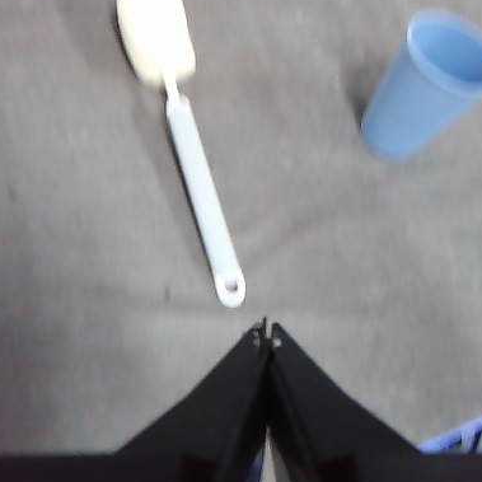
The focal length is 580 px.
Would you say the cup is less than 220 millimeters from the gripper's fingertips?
no
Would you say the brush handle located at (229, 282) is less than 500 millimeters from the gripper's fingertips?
yes
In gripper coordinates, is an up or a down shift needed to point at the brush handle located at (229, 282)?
down
